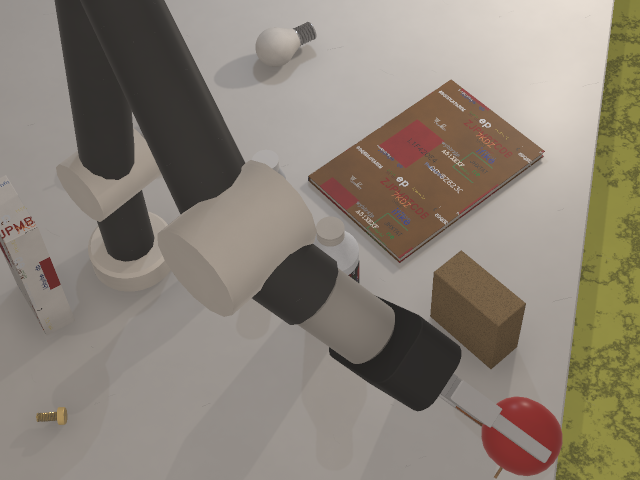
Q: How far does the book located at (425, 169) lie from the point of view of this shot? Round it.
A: around 1.4 meters
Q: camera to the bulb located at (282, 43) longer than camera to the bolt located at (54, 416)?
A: yes
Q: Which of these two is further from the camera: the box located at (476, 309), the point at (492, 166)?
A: the point at (492, 166)
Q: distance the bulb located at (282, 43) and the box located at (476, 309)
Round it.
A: around 0.5 meters
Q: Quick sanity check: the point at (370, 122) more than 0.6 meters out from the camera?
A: yes
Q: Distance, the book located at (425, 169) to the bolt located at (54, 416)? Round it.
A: around 0.5 meters
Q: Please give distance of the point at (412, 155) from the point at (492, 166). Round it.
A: around 0.1 meters
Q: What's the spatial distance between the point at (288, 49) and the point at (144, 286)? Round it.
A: around 0.4 meters
